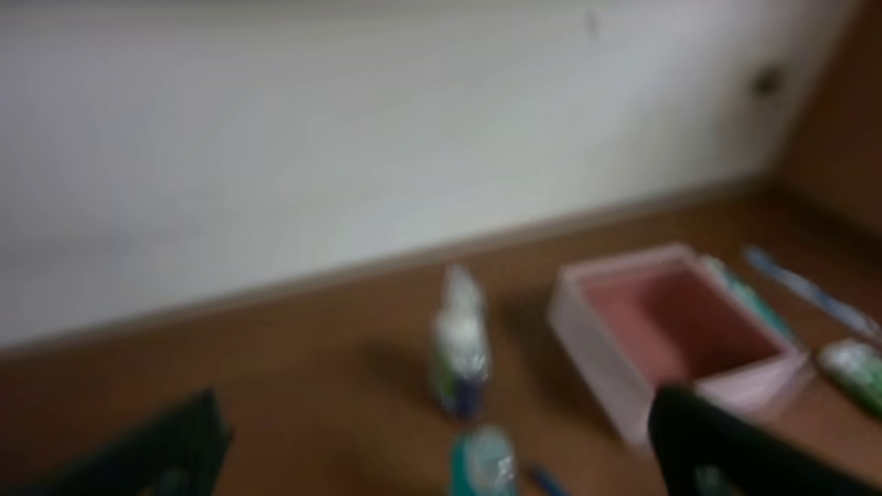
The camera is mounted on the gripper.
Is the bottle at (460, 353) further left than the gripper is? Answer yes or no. No
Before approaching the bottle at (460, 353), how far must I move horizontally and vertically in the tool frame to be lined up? Right: 0.018 m / down: 0.220 m
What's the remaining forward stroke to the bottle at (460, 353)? 0.287 m
